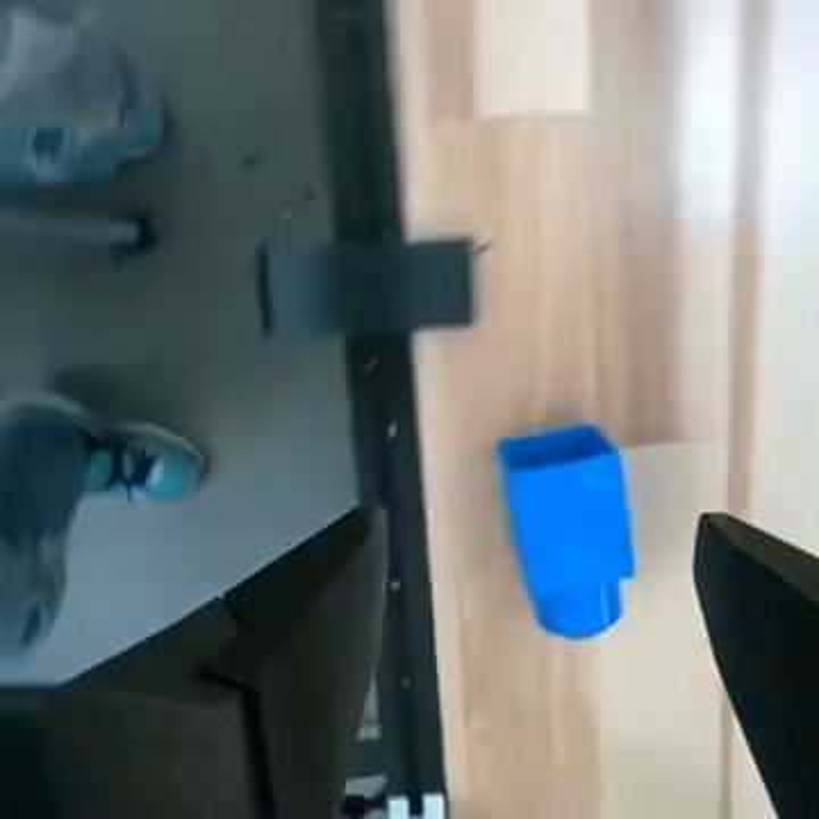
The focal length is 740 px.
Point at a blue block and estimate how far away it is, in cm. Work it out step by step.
Pixel: (560, 465)
Edge pixels: (554, 430), (592, 636)
Size in pixels = √((592 - 554)² + (636 - 430)²) = 209 px
Actual size ≈ 6.1 cm
Depth = focal length × actual size / size in pixels = 740 × 6.1 / 209 = 21.6 cm
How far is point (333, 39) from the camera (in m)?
0.199
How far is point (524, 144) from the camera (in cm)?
21.1
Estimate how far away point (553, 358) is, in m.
0.225
